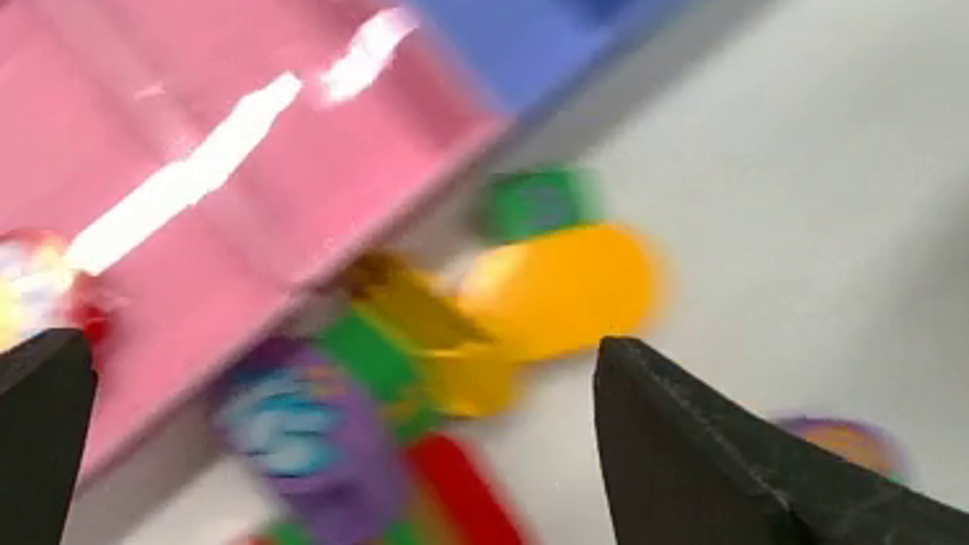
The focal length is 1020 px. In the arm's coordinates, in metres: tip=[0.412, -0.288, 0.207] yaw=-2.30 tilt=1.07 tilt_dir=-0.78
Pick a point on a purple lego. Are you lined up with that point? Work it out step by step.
Purple lego: pixel (293, 409)
Where the gripper would land if it went straight down: (318, 396)
Offset right in the image ~ -0.007 m
Offset up in the image ~ -0.004 m
Image right, in the arm's axes = (cos(yaw), sin(yaw)) = (cos(-2.30), sin(-2.30)) = (-0.666, -0.746)
Image up, in the arm's axes = (-sin(yaw), cos(yaw)) = (0.746, -0.666)
Move = offset right * image right + offset up * image up = -0.007 * (-0.666, -0.746) + (-0.004) * (0.746, -0.666) = (0.002, 0.008) m
New position = tip + move = (0.412, -0.288) + (0.002, 0.008) = (0.414, -0.280) m
Distance to move = sqrt(0.002**2 + 0.008**2) = 0.008 m
Lined up (within 0.02 m)? 0.008 < 0.02, so yes
